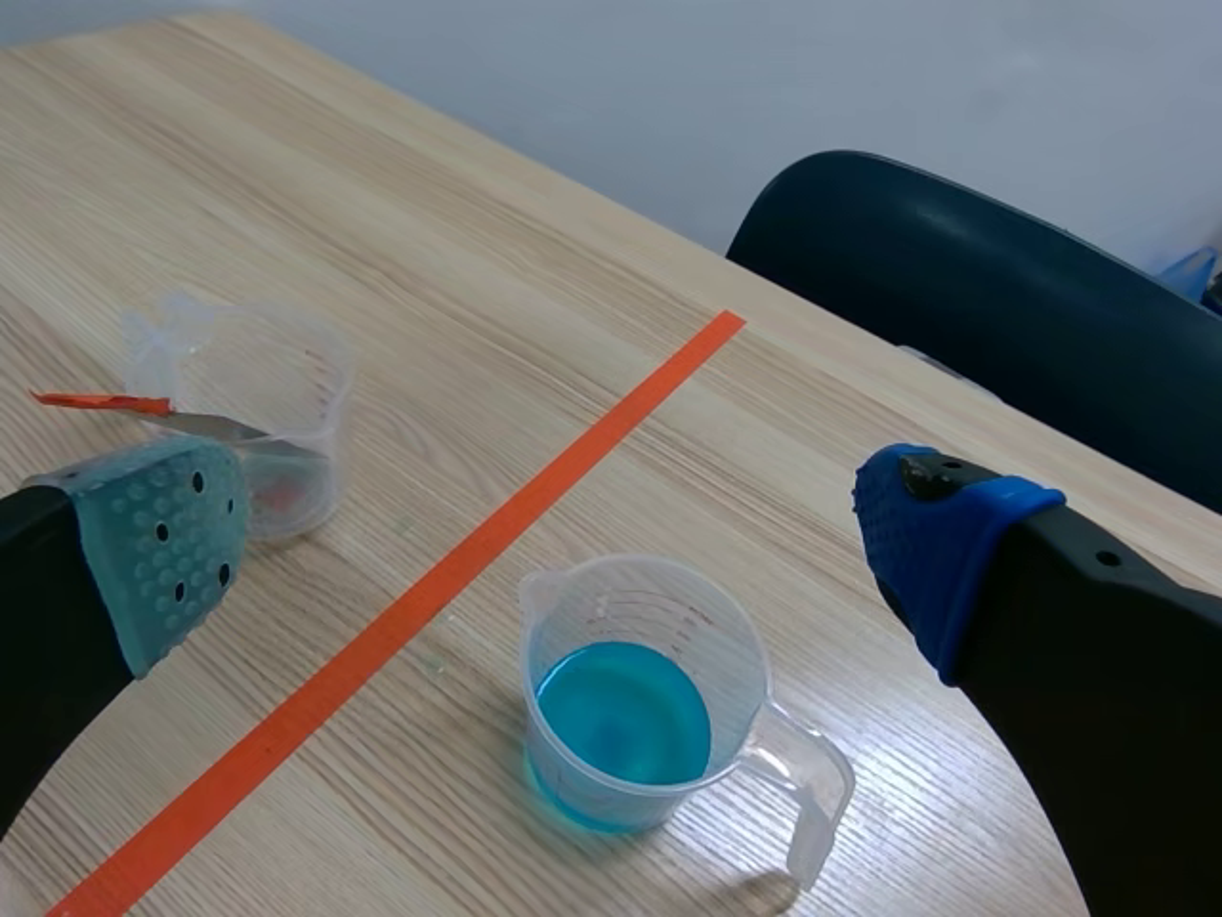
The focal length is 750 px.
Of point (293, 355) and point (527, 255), point (527, 255) is lower.
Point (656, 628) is 4.8 centimeters above the table.
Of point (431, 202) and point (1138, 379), point (1138, 379) is higher.
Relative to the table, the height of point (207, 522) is 24.7 centimeters.
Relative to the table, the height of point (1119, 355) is 3.3 centimeters.
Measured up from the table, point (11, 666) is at 25.6 centimeters.
